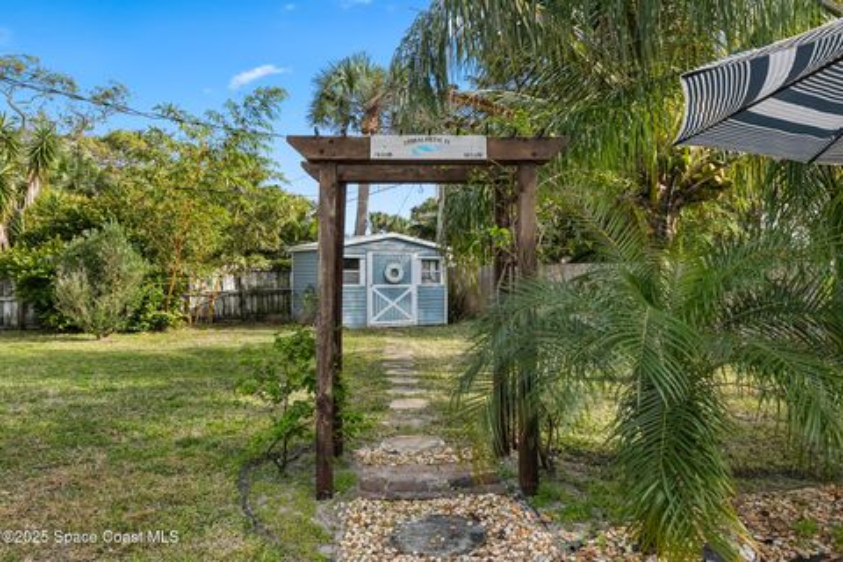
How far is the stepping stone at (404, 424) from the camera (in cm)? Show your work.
Opposite edges: (384, 423), (429, 424)
Physical size ≈ 37.7 cm
Size in the image = sqrt((429 - 384)^2 + (424 - 423)^2) = 45 px
Focal length ≈ 570 px
Depth = focal length * physical size / size in the image = 570 * 37.7 / 45 = 477.5 cm
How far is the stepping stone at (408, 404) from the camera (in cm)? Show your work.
Opposite edges: (389, 404), (428, 403)
Physical size ≈ 37.4 cm
Size in the image = sqrt((428 - 389)^2 + (404 - 403)^2) = 39 px
Depth = focal length * physical size / size in the image = 570 * 37.4 / 39 = 546.6 cm
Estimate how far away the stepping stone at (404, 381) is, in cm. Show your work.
Opposite edges: (386, 379), (419, 380)
Physical size ≈ 37.7 cm
Size in the image = sqrt((419 - 386)^2 + (380 - 379)^2) = 33 px
Depth = focal length * physical size / size in the image = 570 * 37.7 / 33 = 651.2 cm
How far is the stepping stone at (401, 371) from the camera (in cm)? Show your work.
Opposite edges: (385, 371), (418, 371)
Physical size ≈ 41.9 cm
Size in the image = 418 - 385 = 33 px
Depth = focal length * physical size / size in the image = 570 * 41.9 / 33 = 723.7 cm
